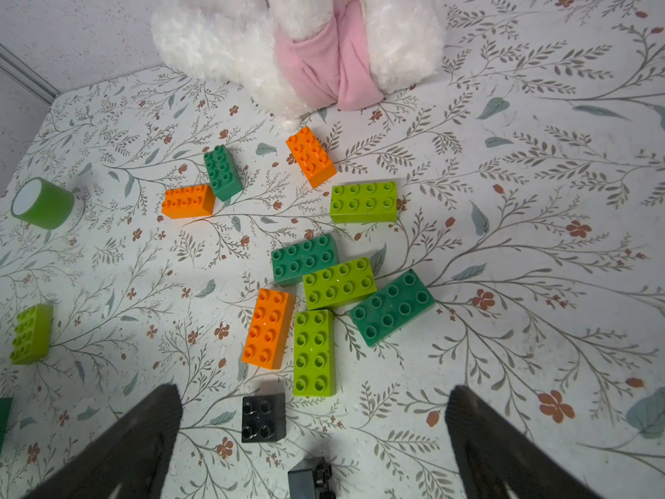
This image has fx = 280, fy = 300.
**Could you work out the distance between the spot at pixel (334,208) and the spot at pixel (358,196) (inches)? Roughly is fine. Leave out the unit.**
1

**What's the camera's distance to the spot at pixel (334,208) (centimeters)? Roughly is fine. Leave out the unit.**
28

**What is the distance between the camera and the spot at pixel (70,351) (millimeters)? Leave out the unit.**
331

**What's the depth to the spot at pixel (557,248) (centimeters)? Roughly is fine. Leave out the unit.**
24

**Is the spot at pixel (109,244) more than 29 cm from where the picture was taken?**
Yes.

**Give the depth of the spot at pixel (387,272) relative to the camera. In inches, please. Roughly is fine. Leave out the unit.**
11

